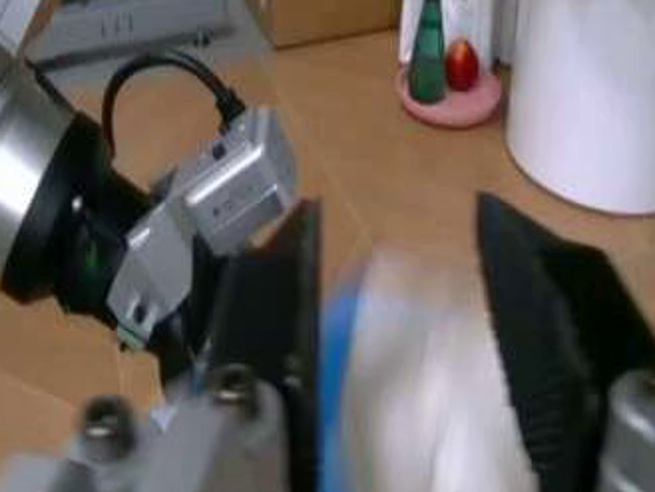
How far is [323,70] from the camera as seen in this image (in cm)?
147.4

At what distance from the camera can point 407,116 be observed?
1329mm

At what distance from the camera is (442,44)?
130.7 centimetres

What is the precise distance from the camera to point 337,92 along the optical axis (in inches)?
55.18

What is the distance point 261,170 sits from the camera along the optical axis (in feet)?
1.001

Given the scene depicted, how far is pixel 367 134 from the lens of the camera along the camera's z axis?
128.4cm

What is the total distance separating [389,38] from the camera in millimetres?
1589

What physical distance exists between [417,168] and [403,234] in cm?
16.5

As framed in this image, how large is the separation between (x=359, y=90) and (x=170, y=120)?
0.404 m

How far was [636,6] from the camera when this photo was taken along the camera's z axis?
932 millimetres

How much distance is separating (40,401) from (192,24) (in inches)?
33.44

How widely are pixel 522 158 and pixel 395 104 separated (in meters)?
0.303

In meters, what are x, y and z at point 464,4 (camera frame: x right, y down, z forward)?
(0.282, -0.369, 1.314)

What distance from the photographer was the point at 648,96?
0.984 metres

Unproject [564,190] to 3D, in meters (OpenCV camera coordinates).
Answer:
(0.409, -0.072, 1.108)

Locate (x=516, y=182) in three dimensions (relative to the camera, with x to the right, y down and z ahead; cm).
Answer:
(34.0, -8.6, 115.5)
